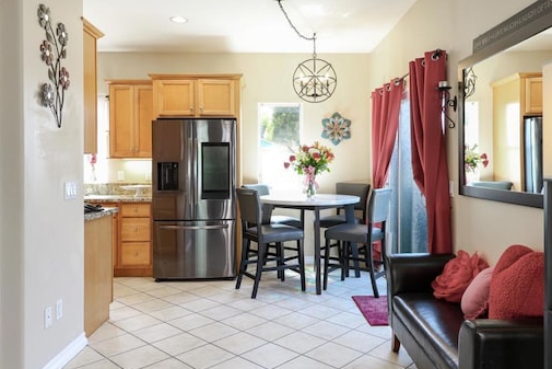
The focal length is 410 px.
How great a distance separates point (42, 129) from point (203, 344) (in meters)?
1.84

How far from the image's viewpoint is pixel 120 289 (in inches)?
180

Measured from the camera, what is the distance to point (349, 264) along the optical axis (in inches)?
189

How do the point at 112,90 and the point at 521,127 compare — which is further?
the point at 112,90

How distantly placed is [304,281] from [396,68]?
2518 mm

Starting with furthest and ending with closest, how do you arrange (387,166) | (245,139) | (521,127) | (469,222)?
(245,139) → (387,166) → (469,222) → (521,127)

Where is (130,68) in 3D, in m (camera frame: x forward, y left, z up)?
(5.62, 1.96, 1.57)

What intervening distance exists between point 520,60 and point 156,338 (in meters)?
3.09

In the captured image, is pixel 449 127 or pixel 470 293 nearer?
pixel 470 293

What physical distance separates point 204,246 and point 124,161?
1.79m

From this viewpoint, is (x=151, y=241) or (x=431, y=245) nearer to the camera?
(x=431, y=245)

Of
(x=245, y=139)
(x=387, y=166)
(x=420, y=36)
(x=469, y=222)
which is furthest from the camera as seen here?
(x=245, y=139)

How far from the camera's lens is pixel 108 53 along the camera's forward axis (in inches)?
221

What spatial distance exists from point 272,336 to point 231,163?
217 cm

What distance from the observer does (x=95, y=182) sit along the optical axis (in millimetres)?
5619

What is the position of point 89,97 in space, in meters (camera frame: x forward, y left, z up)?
(3.35, 1.49, 0.69)

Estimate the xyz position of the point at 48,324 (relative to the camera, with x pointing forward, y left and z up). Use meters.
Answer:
(2.66, 1.40, -0.86)

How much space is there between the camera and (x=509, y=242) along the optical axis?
235cm

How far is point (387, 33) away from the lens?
473 centimetres

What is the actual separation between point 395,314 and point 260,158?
3403mm

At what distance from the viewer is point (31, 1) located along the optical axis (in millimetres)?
2441

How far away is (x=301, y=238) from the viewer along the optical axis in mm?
4384

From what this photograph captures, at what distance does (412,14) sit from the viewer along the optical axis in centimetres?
389
